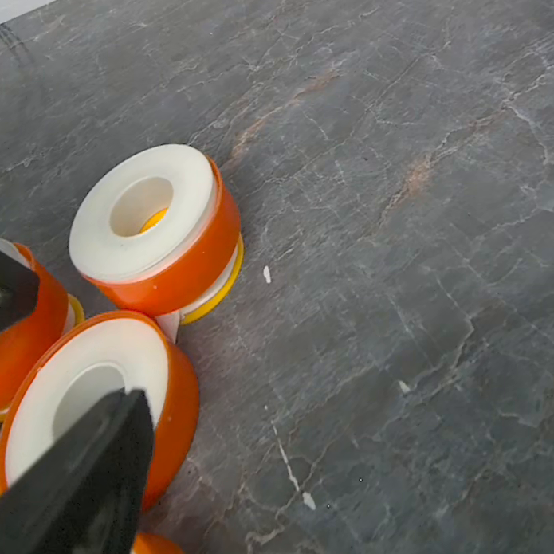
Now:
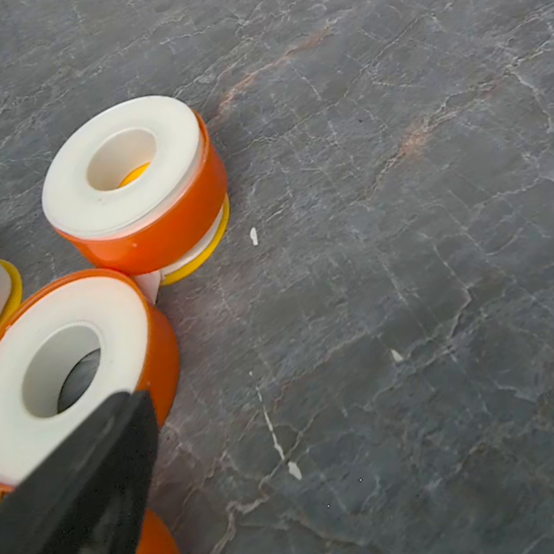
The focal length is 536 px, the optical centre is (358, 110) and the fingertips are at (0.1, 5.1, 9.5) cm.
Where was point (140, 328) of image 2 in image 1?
[161, 366]
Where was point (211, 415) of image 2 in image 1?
[229, 449]
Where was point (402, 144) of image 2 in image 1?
[406, 180]
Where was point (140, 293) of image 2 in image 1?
[161, 333]
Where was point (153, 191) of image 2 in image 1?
[171, 235]
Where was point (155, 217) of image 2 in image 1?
[173, 259]
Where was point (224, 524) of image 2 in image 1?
out of view
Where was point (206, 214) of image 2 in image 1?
[221, 255]
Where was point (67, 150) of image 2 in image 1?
[91, 198]
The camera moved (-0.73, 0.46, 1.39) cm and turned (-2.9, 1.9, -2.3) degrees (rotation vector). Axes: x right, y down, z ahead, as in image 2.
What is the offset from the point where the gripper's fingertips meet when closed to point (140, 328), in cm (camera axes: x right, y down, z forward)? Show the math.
Match in image 1: (161, 366)
Lens distortion: small
With the camera's turn undone = (161, 366) rotated by (2.9, -1.9, 2.3) degrees = (136, 328)
Parallax in x = 136 − 140 = -4 px, too small to triangulate
Depth by eye ≈ 20.0 cm
Right of the camera ≈ -8.1 cm
Down from the camera ≈ 7.6 cm
Offset = (right, down, depth) − fingertips = (-8.1, 7.6, 20.0) − (0.1, 5.1, 9.5) = (-8.2, 2.5, 10.5) cm
Would closing now pinch that exact spot? no
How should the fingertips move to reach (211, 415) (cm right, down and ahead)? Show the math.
Match in image 1: (229, 449)
Lens distortion: small, but non-square pixels can throw off triangulation
Depth by eye ≈ 19.8 cm
Right of the camera ≈ -5.4 cm
Down from the camera ≈ 10.5 cm
Offset = (right, down, depth) − fingertips = (-5.4, 10.5, 19.8) − (0.1, 5.1, 9.5) = (-5.5, 5.4, 10.3) cm
Would closing now pinch that exact spot? no
